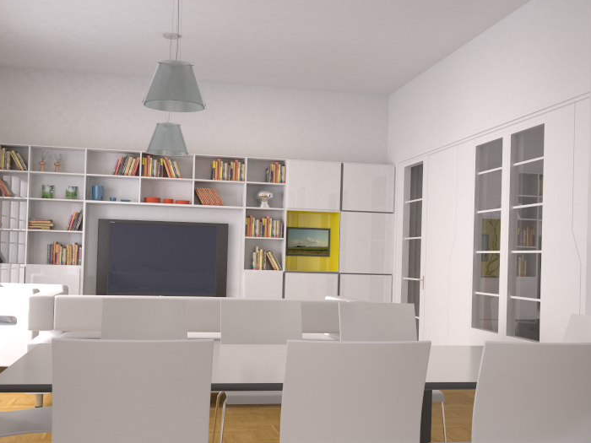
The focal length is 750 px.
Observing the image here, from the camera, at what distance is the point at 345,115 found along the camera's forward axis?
1041 cm

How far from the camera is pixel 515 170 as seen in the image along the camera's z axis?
683cm

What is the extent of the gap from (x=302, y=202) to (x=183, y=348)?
765 centimetres

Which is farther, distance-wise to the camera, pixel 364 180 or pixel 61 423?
pixel 364 180

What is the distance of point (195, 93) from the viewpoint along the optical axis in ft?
17.5

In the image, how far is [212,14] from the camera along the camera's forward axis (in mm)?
7274

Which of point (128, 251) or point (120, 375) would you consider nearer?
point (120, 375)

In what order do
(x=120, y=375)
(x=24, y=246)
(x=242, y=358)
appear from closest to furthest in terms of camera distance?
(x=120, y=375) → (x=242, y=358) → (x=24, y=246)

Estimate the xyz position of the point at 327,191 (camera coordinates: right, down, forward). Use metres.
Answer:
(0.42, -0.39, 9.91)

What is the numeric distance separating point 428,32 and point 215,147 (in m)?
3.56

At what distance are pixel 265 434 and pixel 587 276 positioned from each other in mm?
2503

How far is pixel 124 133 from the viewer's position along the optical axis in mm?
9842

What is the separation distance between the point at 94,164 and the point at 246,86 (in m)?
2.26

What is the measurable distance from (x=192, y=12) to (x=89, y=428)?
18.5 feet

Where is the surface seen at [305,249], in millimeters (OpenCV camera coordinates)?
(132, 378, 10125)

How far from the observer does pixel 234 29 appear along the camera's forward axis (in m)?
7.73

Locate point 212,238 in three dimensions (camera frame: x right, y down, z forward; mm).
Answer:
(-1090, 223, 9828)

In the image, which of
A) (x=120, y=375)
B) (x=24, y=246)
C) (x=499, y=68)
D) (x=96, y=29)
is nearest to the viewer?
(x=120, y=375)

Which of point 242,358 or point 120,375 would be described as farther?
point 242,358

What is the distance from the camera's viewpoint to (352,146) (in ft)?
34.2

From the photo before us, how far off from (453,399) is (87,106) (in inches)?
239

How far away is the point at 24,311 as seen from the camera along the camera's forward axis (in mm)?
6784

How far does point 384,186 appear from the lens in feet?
33.0
